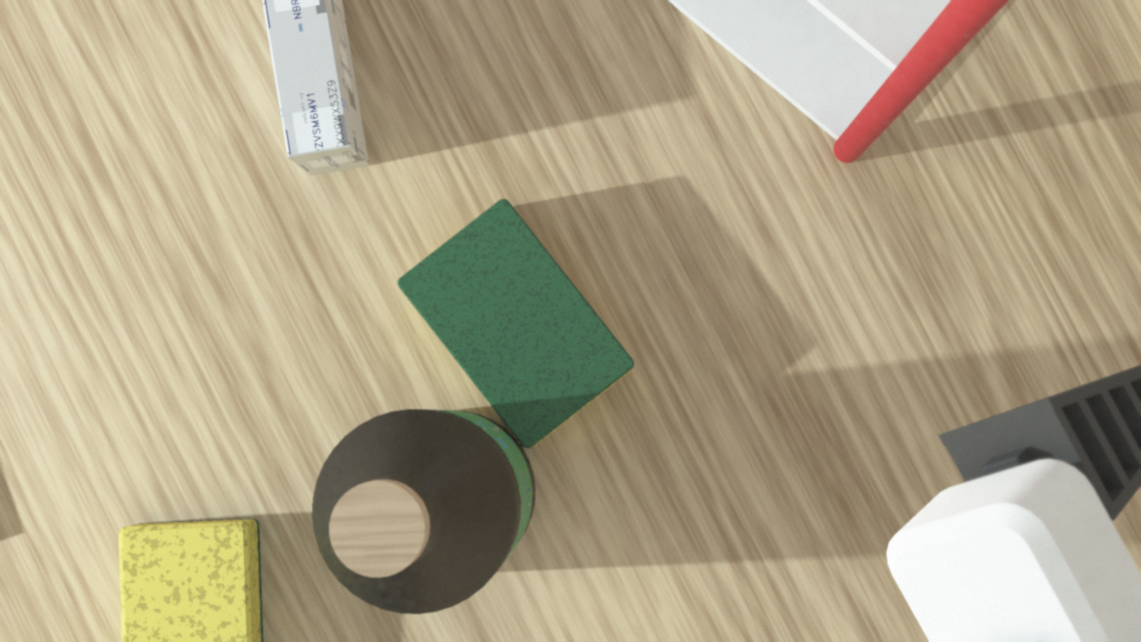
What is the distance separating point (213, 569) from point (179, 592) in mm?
19

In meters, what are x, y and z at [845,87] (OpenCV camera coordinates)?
(0.127, -0.108, 0.911)

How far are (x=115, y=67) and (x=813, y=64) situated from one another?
32.8 centimetres

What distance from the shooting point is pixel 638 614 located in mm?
911

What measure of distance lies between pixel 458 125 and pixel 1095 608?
547mm

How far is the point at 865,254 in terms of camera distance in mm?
917

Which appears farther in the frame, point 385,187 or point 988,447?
point 385,187

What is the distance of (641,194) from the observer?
920 mm

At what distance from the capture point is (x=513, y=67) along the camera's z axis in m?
0.925

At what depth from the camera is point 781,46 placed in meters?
0.912

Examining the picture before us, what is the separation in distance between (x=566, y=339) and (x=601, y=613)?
13.2 centimetres

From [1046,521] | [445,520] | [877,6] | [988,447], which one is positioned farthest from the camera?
[877,6]

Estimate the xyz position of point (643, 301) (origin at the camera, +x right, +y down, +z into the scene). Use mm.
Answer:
(34, -9, 918)

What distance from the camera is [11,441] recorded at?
3.022 feet

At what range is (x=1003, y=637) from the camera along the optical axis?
1.437 ft

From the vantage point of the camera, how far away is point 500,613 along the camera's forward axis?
2.993ft

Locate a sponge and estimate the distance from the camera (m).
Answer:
(516, 323), 0.883 m

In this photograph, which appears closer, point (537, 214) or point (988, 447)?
point (988, 447)
